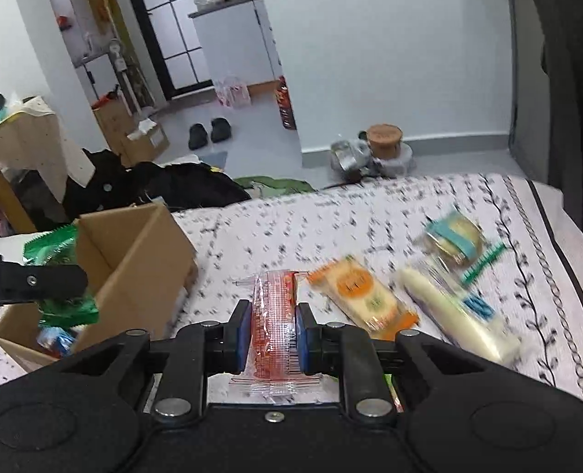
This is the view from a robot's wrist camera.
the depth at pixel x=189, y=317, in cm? 34.1
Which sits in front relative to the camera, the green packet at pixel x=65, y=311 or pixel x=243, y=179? green packet at pixel x=65, y=311
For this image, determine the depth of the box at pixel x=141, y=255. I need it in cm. 29.8
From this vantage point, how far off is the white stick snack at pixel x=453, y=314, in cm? 23.1
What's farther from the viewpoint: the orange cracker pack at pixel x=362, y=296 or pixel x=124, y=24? pixel x=124, y=24
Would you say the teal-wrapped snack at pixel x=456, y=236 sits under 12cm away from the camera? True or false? false
